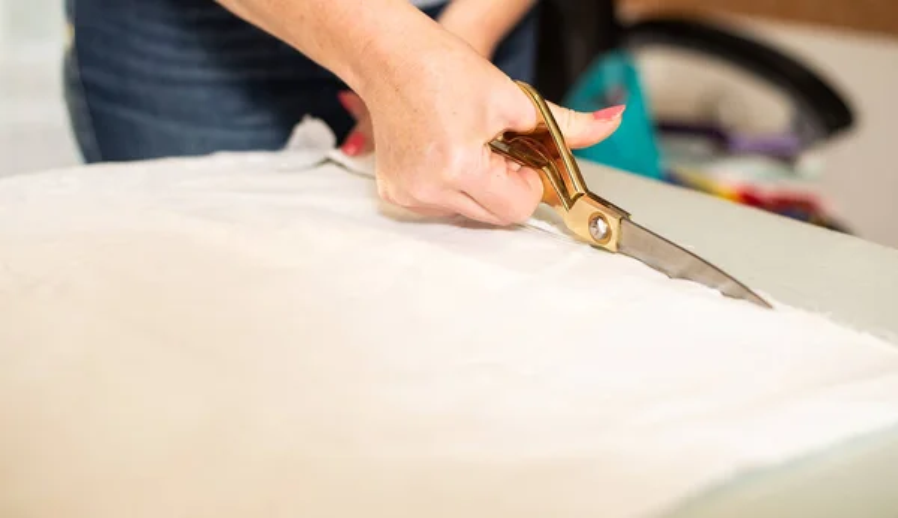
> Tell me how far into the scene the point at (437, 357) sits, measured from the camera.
about 83.1 centimetres
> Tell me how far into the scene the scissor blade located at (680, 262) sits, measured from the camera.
about 91.3 centimetres
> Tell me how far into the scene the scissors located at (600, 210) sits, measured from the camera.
about 94.7 centimetres
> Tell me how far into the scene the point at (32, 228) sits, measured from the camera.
about 98.3 centimetres
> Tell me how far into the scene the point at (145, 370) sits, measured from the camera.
about 81.5 centimetres
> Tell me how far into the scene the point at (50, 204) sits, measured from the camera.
about 102.8 centimetres
